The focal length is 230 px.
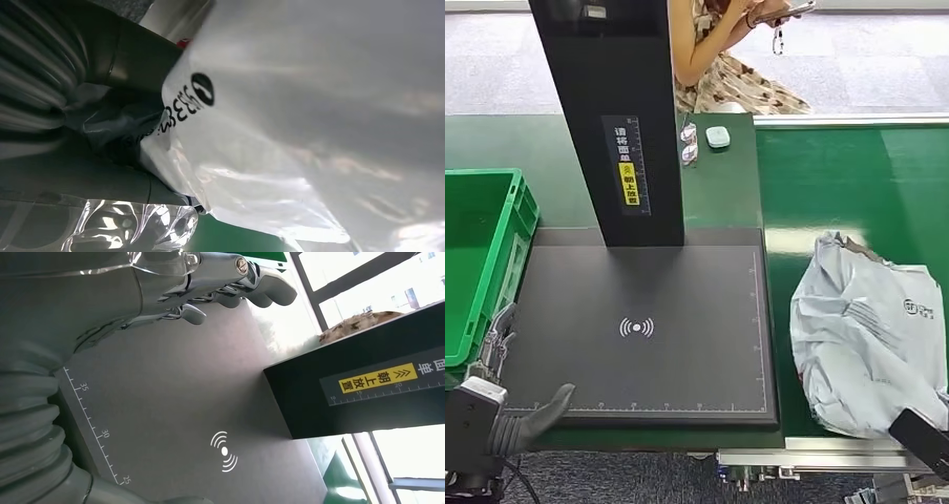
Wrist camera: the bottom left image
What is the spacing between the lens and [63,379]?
0.196 meters
